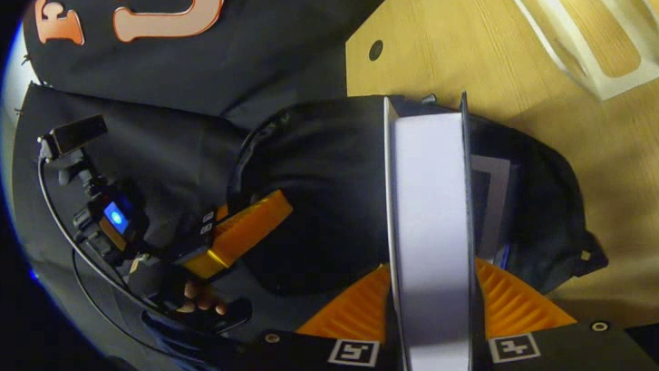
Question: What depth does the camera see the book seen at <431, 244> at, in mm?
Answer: About 108 mm

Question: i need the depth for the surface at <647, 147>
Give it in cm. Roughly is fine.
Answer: About 15 cm

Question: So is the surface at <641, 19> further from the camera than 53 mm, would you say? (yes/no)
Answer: Yes

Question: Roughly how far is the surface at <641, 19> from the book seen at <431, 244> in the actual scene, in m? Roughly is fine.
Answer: About 0.33 m

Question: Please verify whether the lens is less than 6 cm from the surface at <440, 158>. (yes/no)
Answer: No

